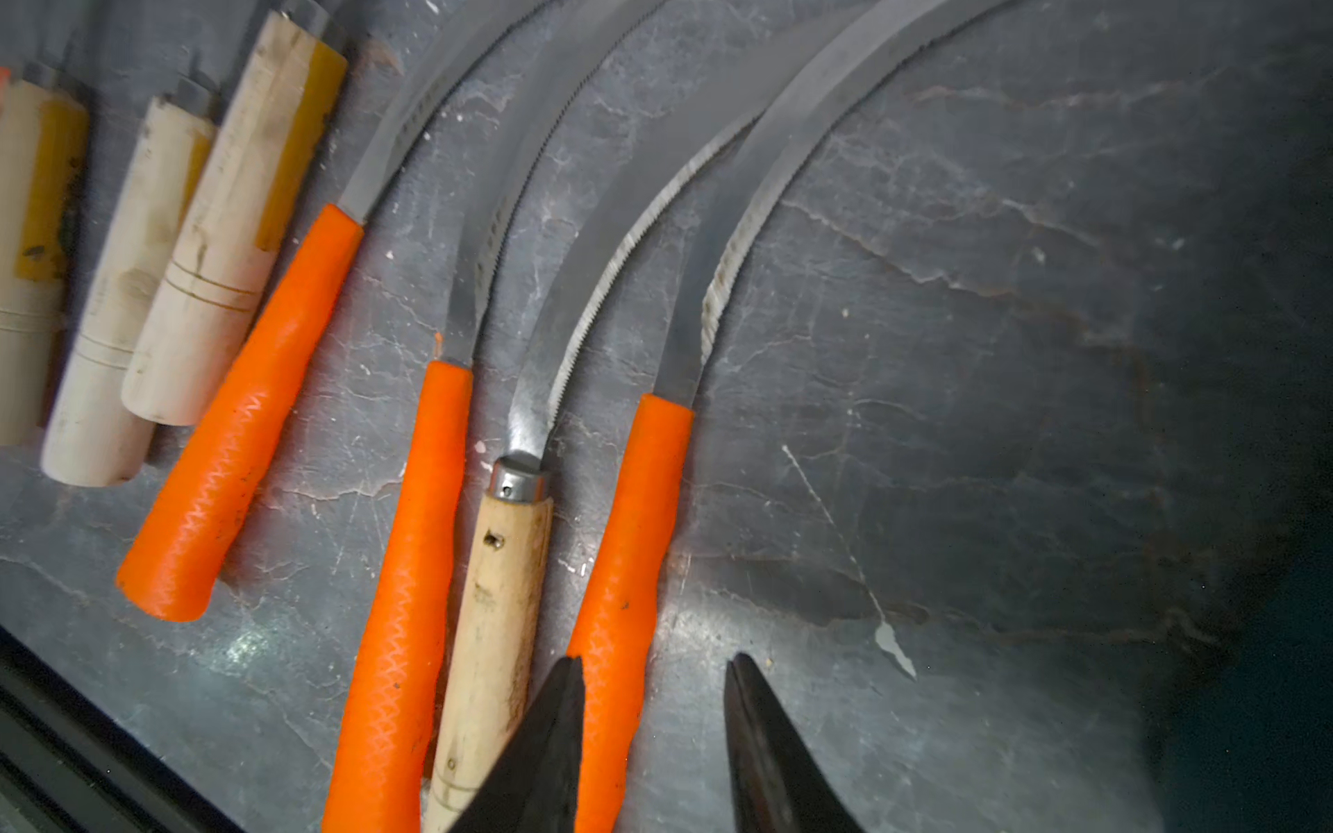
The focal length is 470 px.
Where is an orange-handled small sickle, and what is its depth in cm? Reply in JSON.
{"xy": [618, 614], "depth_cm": 13.0}
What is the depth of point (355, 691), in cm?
14.6
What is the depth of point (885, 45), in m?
0.119
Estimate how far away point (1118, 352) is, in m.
0.112
